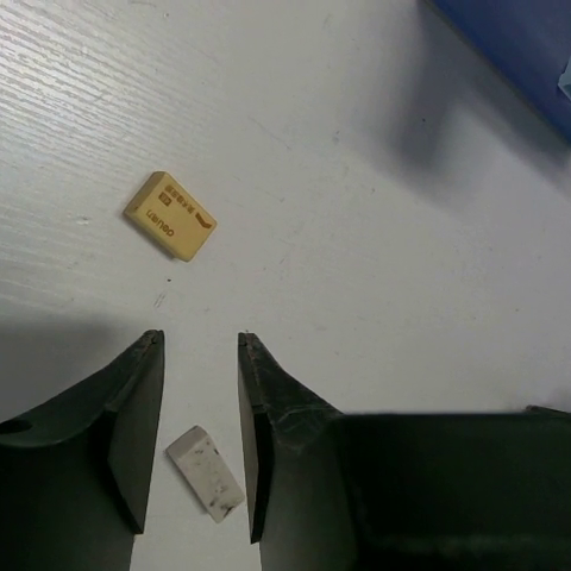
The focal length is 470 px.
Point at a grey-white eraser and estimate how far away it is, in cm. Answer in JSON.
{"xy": [193, 452], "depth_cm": 22.6}
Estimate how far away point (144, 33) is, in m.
0.18
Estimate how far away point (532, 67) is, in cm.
26.7
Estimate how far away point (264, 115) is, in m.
0.21
